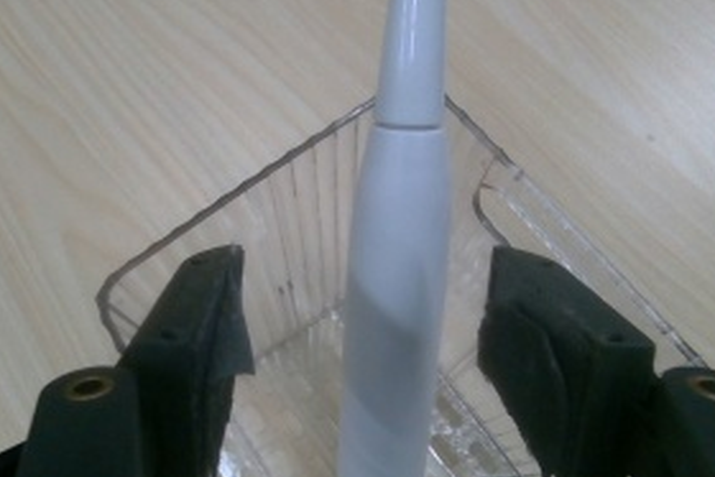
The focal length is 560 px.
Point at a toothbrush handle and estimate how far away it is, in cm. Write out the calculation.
Position in the image: (399, 261)
Edges: (352, 246), (448, 254)
Size in the image = sqrt((448 - 352)^2 + (254 - 246)^2) = 96 px
True size: about 2.1 cm
Distance from the camera = focal length * true size / size in the image = 560 * 2.1 / 96 = 12.2 cm
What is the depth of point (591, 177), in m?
0.252
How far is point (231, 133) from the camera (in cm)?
26.1
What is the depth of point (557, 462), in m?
0.078
